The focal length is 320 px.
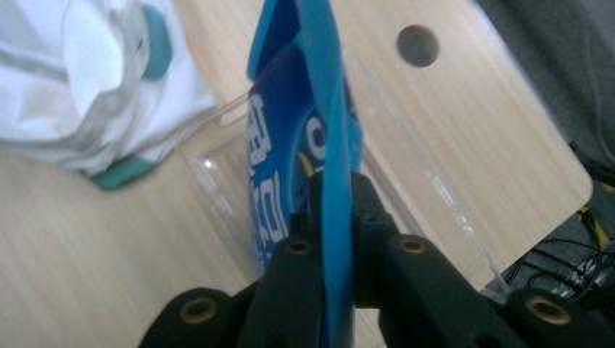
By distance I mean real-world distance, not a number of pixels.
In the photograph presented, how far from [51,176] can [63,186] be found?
0.014 meters

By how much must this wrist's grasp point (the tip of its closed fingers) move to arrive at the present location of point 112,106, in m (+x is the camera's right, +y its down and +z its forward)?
(-0.166, -0.061, 0.142)

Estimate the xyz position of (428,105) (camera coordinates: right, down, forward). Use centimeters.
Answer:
(13.0, -7.3, 33.6)

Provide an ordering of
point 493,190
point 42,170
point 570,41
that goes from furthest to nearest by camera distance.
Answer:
point 570,41, point 493,190, point 42,170

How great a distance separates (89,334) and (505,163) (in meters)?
0.439

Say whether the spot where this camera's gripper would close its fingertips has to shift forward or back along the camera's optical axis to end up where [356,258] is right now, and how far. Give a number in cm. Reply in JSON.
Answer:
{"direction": "back", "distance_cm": 3.5}

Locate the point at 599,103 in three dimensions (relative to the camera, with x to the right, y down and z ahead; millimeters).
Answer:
(967, -232, 1035)

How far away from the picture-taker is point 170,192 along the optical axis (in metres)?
0.299

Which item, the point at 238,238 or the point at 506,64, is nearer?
the point at 238,238

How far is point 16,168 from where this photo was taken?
0.941 feet

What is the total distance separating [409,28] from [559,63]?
1024mm

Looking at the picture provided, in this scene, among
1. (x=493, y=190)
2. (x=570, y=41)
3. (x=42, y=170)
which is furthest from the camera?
(x=570, y=41)

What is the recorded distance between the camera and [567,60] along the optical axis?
1041mm

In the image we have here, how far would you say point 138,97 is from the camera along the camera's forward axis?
10.89 inches

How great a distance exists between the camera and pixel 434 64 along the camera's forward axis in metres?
0.341

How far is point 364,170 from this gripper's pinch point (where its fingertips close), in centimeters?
21.6

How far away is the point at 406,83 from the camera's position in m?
0.336

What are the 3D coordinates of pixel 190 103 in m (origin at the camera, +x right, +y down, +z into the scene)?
(-0.104, -0.063, 0.283)

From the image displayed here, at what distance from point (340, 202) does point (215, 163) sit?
0.819ft

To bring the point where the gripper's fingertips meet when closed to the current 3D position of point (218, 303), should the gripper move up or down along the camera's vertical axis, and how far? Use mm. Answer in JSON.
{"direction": "down", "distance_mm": 17}

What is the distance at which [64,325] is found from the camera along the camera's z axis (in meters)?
0.276

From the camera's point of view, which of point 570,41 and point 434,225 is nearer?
point 434,225

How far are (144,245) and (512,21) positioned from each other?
125.8 centimetres

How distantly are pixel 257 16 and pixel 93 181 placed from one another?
0.227m

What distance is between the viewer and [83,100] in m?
0.261

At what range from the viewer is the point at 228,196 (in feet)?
0.998

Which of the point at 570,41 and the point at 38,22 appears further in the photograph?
the point at 570,41
